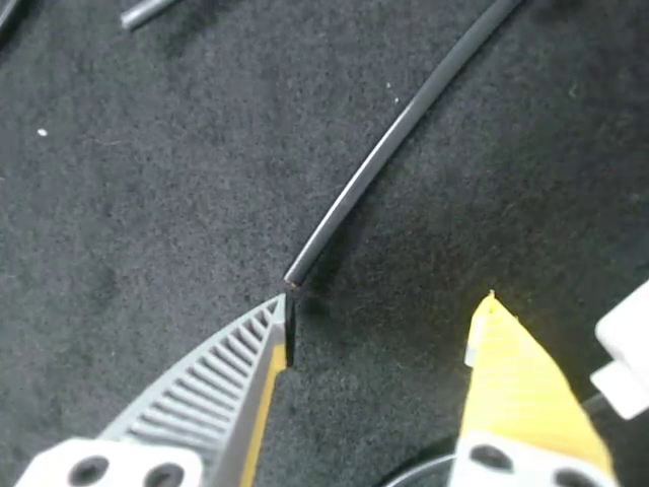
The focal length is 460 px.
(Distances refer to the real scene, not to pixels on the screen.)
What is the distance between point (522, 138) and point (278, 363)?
79mm

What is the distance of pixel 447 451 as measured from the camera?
0.415 ft

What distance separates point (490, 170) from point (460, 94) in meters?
0.02

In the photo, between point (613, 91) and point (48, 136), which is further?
point (48, 136)

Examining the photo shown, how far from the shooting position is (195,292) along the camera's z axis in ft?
0.43

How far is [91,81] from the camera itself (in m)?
0.13

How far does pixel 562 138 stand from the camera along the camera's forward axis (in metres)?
0.11

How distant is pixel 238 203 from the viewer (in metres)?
0.13

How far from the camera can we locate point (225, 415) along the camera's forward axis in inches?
3.27

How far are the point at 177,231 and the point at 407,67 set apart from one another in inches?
2.96

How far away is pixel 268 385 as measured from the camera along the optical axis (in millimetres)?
100

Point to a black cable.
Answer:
(395,133)

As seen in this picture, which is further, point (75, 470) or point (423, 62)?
point (423, 62)

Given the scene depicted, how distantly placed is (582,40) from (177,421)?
0.12 metres

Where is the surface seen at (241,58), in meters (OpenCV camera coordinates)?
(-0.019, -0.046, 0.120)

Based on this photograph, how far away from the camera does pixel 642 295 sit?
108 mm

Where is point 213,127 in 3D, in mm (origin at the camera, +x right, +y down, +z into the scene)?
(-27, -30, 124)
